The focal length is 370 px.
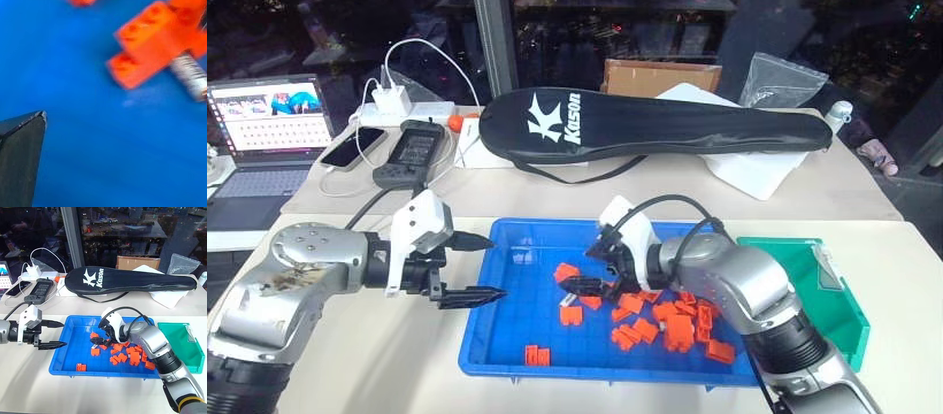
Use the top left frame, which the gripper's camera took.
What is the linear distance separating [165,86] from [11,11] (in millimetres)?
98

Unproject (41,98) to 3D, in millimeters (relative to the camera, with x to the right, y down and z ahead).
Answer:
(-37, -3, 229)

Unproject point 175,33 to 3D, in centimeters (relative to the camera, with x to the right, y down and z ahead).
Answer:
(4.0, -3.9, 20.6)

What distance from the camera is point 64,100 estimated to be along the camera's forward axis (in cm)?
22.7

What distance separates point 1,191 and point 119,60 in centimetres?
15.1

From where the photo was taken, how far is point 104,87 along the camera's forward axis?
22.9 cm

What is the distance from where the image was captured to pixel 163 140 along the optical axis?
20.8 centimetres

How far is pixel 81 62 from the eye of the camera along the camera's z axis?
0.240 metres

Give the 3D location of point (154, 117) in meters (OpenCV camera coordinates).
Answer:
(0.030, 0.008, 0.216)

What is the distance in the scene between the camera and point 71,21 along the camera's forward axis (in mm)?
257

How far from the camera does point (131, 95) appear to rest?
0.225 meters

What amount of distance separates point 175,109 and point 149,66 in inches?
1.15

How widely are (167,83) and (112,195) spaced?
0.075 m

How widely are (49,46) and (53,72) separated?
0.067ft

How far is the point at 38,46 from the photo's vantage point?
0.244 metres

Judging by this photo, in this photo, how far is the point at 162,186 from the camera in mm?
195

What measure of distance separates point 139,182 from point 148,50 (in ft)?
0.237

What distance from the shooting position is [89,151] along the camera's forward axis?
0.210 meters
